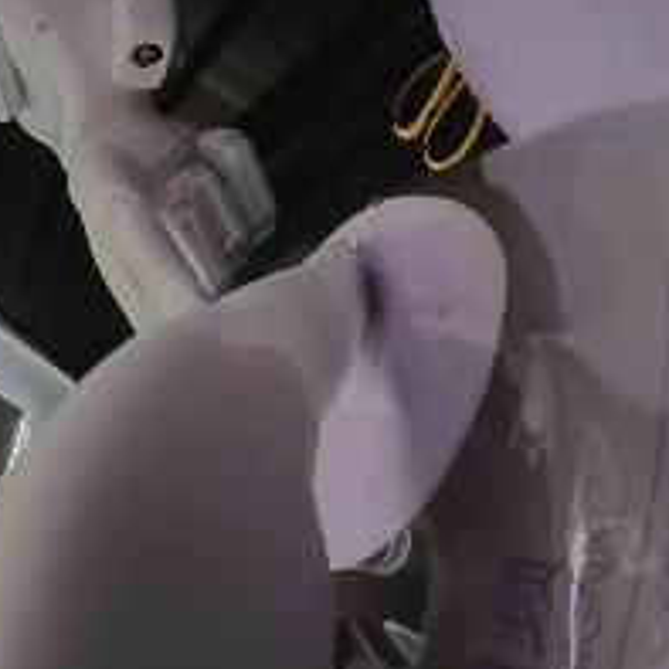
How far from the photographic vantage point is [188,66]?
1.077 metres

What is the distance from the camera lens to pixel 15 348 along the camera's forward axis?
57.77 inches

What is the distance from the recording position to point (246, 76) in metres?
1.116

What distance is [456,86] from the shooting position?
38.8 centimetres

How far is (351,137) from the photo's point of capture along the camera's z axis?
111.6cm

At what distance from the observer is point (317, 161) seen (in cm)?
117.5

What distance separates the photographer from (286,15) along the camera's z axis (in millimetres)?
1032

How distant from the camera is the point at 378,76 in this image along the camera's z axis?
1109 mm

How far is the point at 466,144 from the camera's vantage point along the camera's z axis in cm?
37.6
